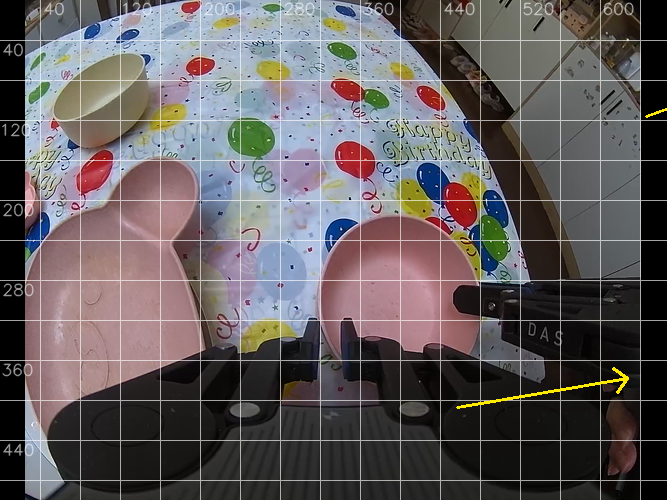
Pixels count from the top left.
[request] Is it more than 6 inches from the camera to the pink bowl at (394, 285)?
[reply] yes
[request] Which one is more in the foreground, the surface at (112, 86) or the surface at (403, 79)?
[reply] That would be the surface at (112, 86).
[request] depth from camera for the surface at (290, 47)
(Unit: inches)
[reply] The surface at (290, 47) sits about 12.8 inches away.
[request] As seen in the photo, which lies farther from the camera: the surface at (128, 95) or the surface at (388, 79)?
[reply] The surface at (388, 79) is further away.
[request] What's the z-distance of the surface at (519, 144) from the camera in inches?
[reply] I'd say 61.3 inches.
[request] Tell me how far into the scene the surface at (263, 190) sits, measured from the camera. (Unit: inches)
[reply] Maybe 9.4 inches.
